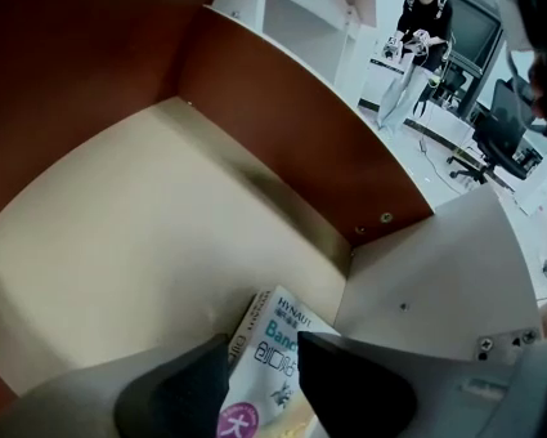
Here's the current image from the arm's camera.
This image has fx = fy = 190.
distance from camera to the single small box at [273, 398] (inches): 3
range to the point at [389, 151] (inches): 6
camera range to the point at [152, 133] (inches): 6
